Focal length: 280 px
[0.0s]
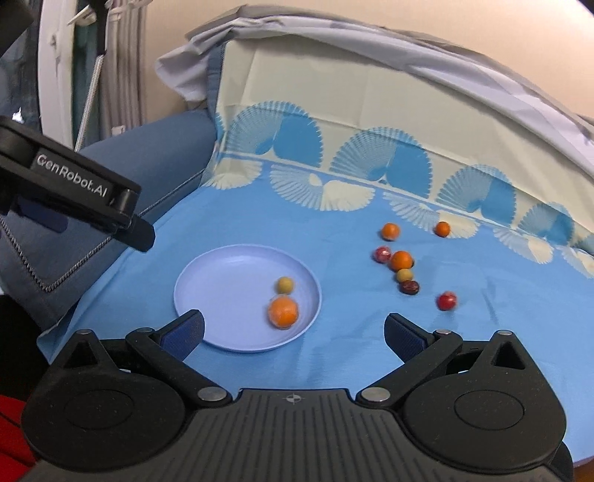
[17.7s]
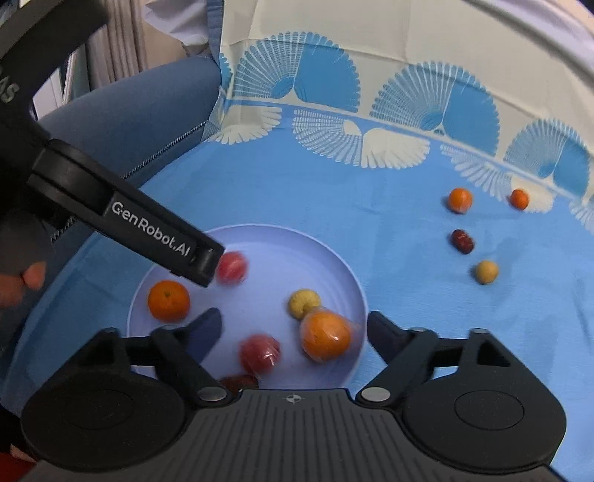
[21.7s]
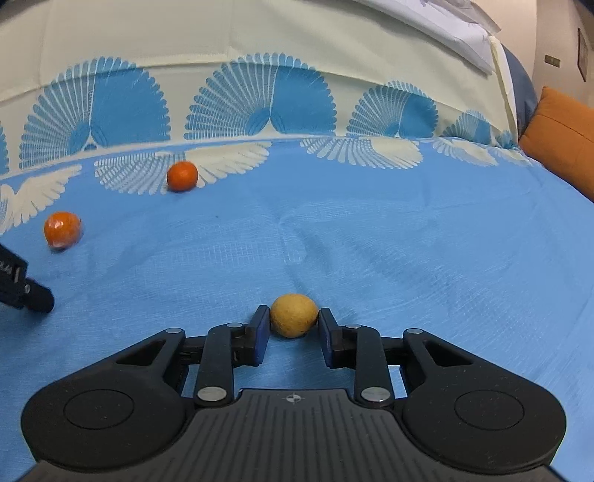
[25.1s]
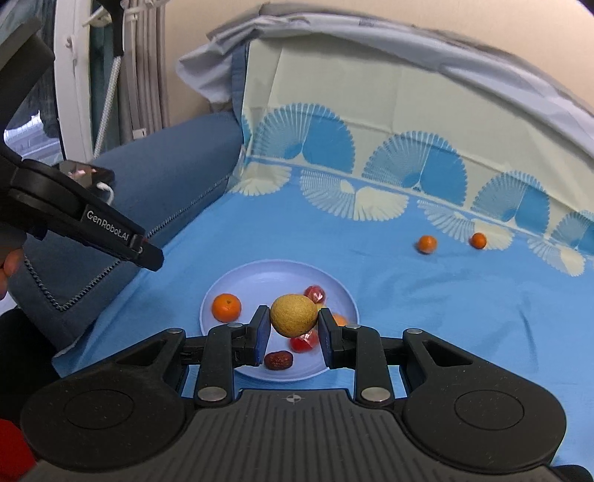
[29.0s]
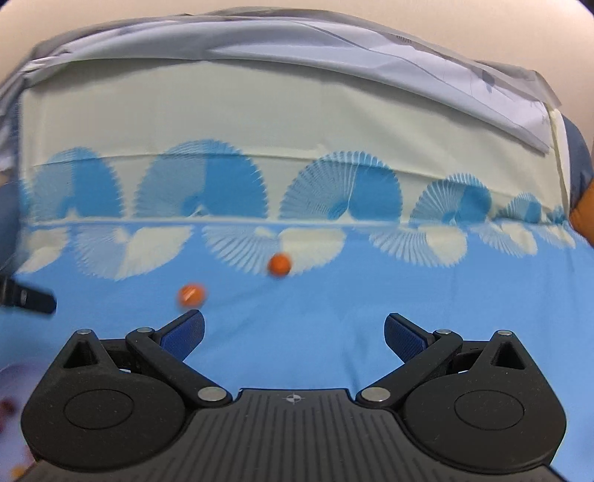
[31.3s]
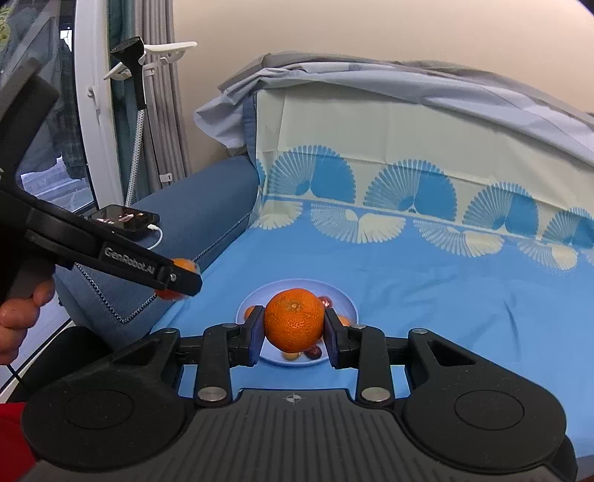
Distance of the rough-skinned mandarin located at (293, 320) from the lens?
about 4.9 in
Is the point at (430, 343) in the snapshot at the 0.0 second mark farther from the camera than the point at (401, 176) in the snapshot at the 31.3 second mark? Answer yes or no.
no
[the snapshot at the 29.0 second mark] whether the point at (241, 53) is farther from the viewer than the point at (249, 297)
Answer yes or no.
yes
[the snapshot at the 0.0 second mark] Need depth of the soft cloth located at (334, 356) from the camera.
about 12.4 in
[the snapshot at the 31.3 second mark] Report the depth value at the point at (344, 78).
about 25.6 in
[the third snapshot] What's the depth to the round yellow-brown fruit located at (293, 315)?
about 5.3 in
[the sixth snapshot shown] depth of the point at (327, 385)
about 13.6 in
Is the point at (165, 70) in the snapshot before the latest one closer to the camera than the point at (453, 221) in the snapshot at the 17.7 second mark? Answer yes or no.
no
